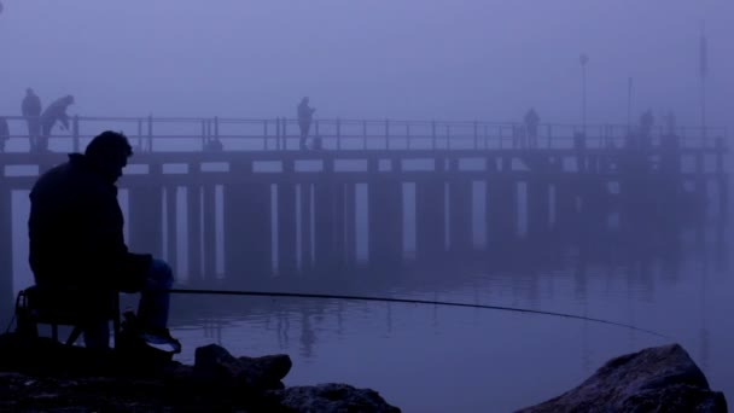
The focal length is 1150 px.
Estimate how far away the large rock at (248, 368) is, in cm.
416.8
